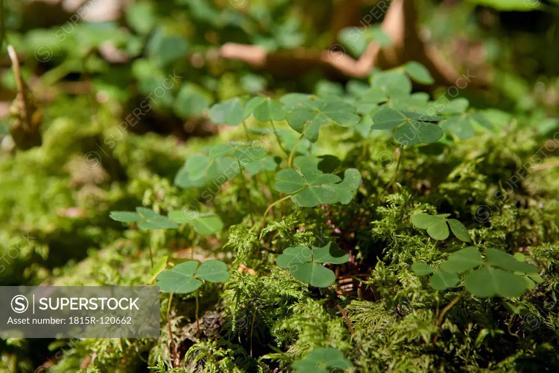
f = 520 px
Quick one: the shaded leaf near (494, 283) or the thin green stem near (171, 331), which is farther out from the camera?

The thin green stem is the more distant one.

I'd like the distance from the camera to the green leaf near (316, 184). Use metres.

About 0.228 metres from the camera.

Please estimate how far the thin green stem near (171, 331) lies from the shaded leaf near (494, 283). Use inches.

Just about 5.4 inches.

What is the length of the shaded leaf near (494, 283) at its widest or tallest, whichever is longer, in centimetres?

It's 2.2 centimetres long.

